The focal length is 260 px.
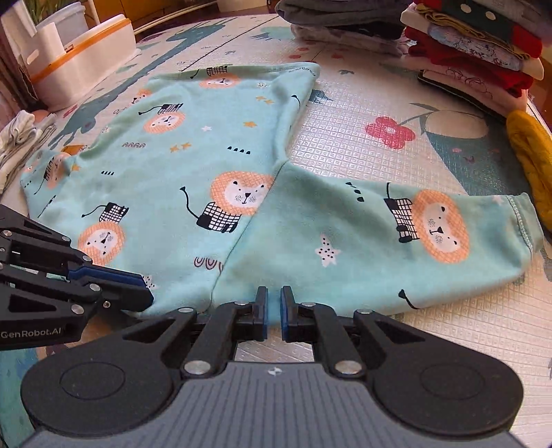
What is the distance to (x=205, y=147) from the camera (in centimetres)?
26.1

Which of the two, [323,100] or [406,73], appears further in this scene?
[406,73]

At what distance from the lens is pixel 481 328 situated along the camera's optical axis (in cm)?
13.5

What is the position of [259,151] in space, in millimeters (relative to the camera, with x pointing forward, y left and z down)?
(245, 13, -80)

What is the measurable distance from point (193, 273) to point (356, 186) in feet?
0.46

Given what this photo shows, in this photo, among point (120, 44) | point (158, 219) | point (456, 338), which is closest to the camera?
point (456, 338)

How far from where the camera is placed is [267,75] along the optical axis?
33.1 centimetres

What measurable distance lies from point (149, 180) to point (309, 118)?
0.633ft

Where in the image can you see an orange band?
[82,51]

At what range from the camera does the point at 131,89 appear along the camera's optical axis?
440 millimetres

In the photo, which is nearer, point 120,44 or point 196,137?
point 196,137

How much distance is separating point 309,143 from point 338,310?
6.85 inches

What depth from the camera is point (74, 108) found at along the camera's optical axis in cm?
48.7

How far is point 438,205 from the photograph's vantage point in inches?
7.22

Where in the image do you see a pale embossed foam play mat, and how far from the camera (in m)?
(396, 165), 0.225 m

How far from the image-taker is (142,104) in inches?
13.45

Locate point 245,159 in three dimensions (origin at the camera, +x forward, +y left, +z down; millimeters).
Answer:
(241, 27, -71)

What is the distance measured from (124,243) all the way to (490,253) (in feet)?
1.04

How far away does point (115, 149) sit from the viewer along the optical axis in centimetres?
29.4
